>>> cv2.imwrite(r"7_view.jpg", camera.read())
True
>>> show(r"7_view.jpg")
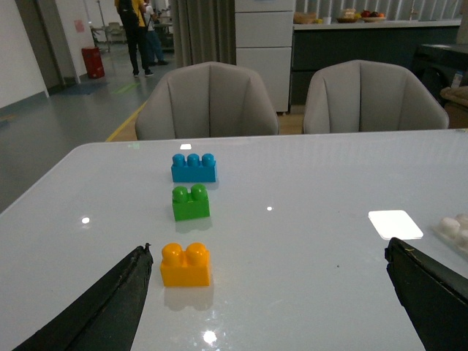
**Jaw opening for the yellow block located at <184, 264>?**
about 6.5 centimetres

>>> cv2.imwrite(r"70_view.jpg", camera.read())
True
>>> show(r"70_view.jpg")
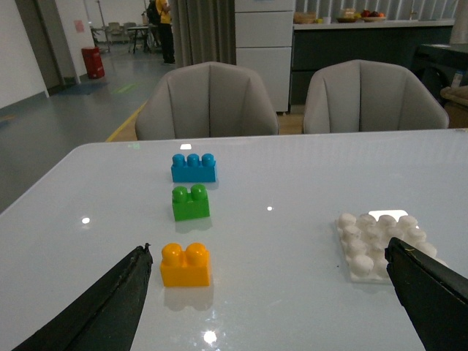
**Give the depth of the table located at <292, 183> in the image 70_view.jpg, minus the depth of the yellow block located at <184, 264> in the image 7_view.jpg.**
25.7 centimetres

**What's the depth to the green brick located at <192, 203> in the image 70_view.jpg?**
about 51.1 centimetres

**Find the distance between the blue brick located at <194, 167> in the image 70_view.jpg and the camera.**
about 61.7 centimetres

